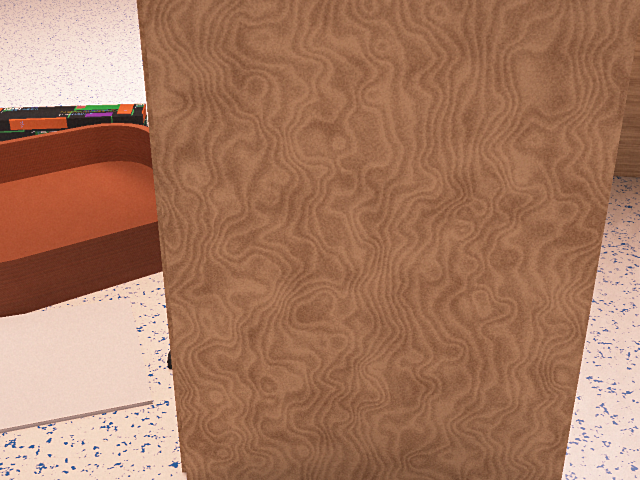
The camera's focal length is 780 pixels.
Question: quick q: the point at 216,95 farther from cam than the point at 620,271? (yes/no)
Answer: no

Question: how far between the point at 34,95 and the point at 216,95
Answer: 728 millimetres

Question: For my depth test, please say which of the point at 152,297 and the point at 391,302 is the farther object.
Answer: the point at 152,297

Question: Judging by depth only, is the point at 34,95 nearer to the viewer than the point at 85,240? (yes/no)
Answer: no

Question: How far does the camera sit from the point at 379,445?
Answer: 318 millimetres

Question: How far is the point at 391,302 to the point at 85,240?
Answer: 248 millimetres

